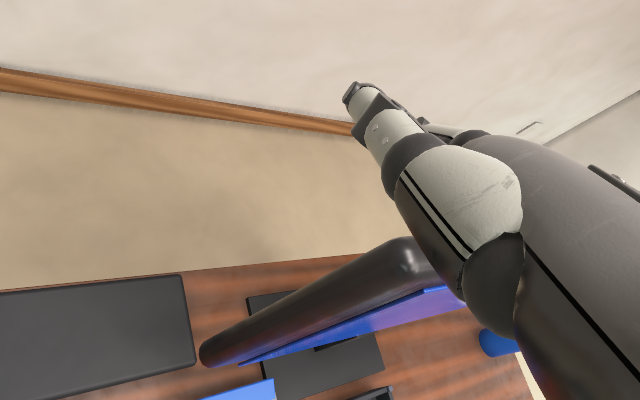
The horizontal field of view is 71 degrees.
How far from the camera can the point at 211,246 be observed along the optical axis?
1623 millimetres

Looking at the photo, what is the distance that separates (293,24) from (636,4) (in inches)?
64.18

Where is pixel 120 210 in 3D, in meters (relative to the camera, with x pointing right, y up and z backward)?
(-0.658, -0.035, -1.485)

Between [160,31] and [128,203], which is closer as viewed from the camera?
[160,31]

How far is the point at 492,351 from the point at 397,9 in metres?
1.197

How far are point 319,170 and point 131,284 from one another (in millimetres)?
1541

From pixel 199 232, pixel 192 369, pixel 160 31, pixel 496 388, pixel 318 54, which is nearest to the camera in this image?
pixel 192 369

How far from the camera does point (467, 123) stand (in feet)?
8.971

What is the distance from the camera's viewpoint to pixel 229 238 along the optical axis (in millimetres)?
1682

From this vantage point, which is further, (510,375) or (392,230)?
(392,230)

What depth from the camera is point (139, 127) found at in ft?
5.467

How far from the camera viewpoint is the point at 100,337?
59.2 cm

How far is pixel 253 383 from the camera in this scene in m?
0.677

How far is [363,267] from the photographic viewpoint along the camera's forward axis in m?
0.329

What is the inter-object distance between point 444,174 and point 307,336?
38.2cm

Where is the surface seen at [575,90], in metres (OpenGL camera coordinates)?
(1.551, 0.665, -2.734)

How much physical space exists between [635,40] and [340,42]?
1721 mm

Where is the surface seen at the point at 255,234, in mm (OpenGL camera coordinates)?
(-252, -135, -1760)

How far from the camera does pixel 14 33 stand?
50.25 inches

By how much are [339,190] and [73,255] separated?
3.885ft

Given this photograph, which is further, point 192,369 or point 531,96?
point 531,96

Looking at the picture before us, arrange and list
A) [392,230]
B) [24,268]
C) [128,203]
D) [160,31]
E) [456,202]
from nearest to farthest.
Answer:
[456,202] < [24,268] < [160,31] < [128,203] < [392,230]

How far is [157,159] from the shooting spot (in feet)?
5.418
